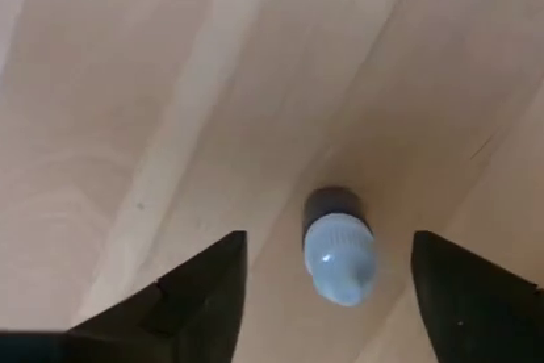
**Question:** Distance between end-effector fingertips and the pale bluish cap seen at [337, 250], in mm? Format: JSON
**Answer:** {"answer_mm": 14}

